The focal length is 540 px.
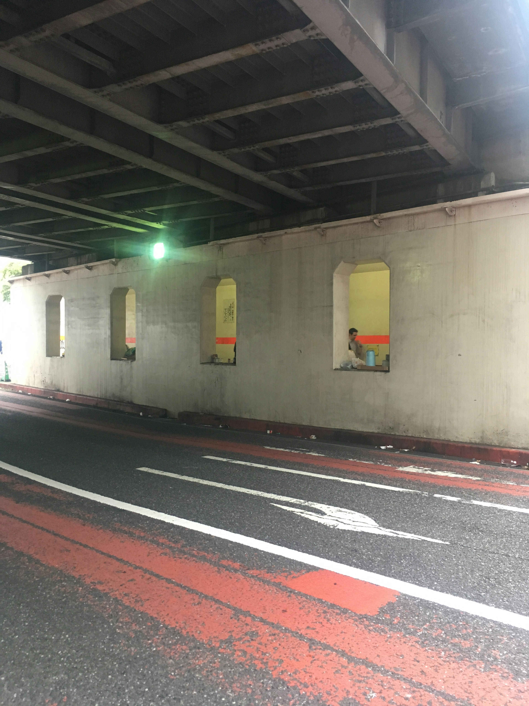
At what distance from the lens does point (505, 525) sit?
5.59 metres

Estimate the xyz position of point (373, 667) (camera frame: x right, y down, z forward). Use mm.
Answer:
(629, 1811, 3088)

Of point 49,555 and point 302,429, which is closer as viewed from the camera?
point 49,555

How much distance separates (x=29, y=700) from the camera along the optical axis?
2824mm

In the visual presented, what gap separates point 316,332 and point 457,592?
8667mm

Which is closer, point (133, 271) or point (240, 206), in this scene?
point (240, 206)

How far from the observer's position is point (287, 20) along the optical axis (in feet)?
19.1

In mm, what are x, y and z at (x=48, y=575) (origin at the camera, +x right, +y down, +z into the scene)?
(-1750, 1802, 4348)

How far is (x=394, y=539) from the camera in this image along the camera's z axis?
17.0 ft

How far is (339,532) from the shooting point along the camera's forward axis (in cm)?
536

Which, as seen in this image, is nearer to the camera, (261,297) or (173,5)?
(173,5)

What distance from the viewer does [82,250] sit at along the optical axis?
1936 centimetres

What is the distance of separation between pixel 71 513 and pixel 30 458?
3432 millimetres

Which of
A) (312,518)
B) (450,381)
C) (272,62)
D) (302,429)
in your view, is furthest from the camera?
(302,429)

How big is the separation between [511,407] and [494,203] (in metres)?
3.72

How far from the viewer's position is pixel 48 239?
17.2 m

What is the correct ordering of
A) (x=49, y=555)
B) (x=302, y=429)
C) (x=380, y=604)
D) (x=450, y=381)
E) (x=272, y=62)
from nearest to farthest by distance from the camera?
(x=380, y=604)
(x=49, y=555)
(x=272, y=62)
(x=450, y=381)
(x=302, y=429)

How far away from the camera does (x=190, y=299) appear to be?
15219 millimetres

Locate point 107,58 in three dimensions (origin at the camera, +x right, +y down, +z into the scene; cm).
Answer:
(-211, -395, 720)

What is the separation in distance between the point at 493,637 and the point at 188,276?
42.6 ft

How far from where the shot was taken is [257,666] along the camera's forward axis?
3.07 m

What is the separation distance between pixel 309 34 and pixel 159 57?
6.57 feet

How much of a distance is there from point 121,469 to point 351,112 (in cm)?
652
